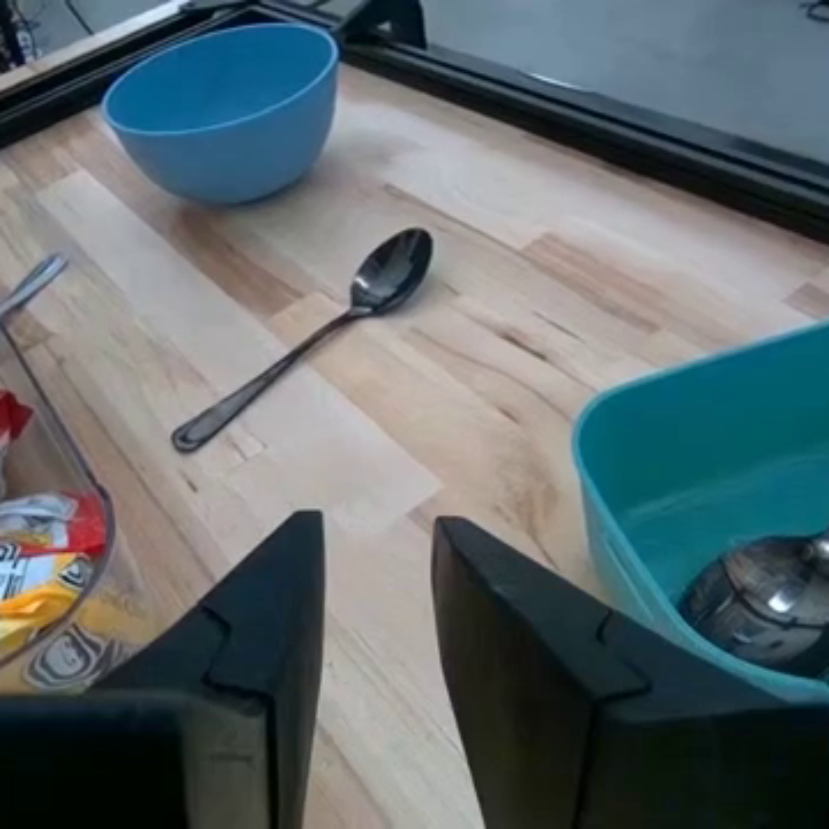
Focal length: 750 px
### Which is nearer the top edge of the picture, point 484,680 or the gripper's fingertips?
the gripper's fingertips

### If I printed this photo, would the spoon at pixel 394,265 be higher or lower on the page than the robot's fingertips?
higher

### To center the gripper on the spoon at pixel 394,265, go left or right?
right

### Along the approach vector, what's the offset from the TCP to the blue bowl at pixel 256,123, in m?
approximately 0.349 m

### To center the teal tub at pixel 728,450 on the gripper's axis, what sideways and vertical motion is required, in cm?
right by 14.0 cm; down by 4.9 cm

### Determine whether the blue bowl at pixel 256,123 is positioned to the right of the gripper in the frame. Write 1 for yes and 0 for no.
0

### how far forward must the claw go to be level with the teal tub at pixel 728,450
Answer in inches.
approximately 6.0 in

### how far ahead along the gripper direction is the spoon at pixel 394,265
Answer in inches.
approximately 11.5 in

